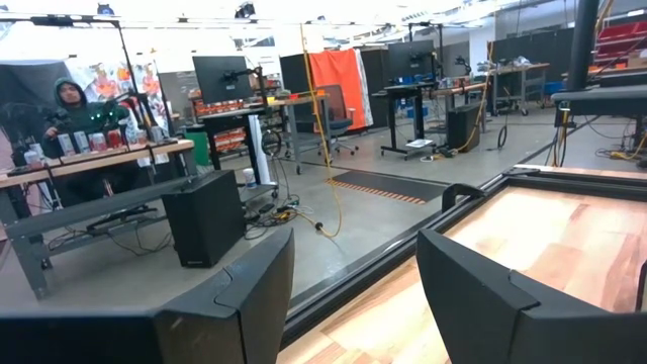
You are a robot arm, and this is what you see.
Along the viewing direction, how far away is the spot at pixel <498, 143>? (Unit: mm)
3812mm
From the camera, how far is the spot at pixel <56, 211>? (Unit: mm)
2319mm
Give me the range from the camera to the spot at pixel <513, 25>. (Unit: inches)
189.6in
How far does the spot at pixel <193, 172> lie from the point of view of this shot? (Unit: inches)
105.6in
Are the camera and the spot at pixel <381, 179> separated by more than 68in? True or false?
True
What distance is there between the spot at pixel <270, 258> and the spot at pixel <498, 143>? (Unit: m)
4.280m
